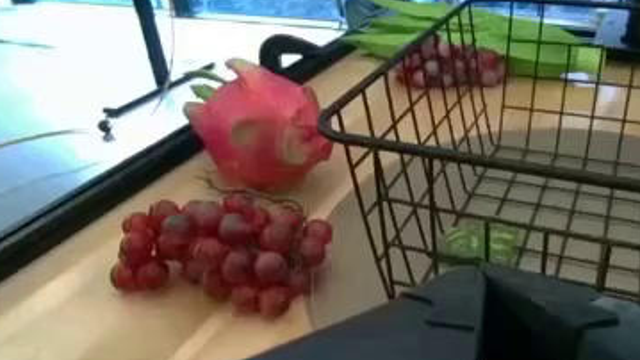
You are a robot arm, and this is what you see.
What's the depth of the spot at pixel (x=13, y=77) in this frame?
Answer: It's about 334.7 cm away.
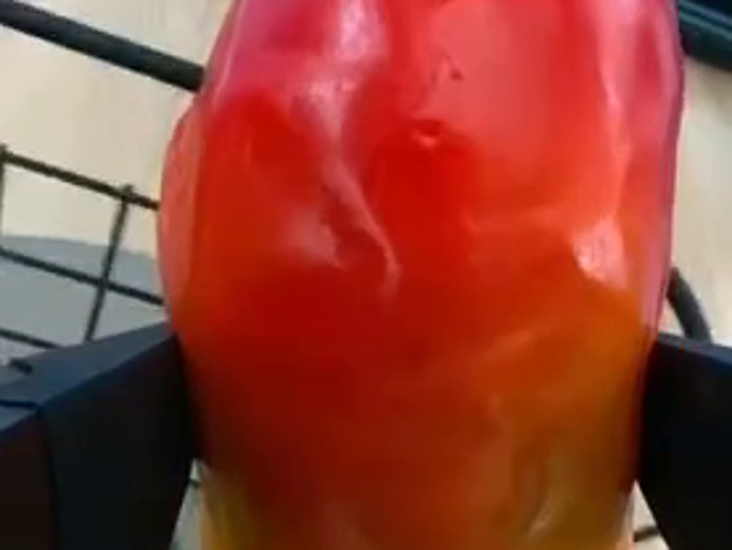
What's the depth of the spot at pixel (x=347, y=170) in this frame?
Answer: It's about 8.1 cm away.
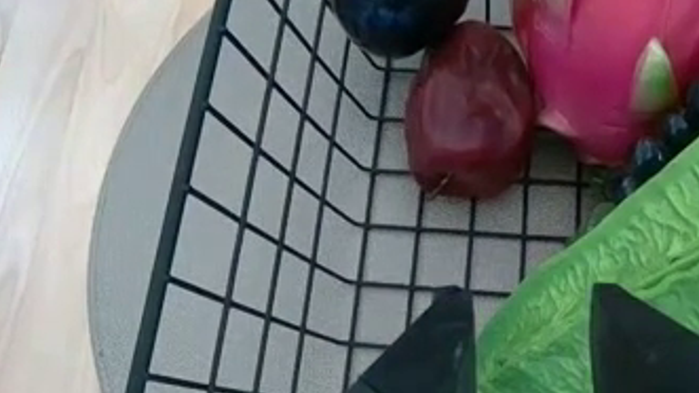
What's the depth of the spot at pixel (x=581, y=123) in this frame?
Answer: It's about 27.5 cm away.
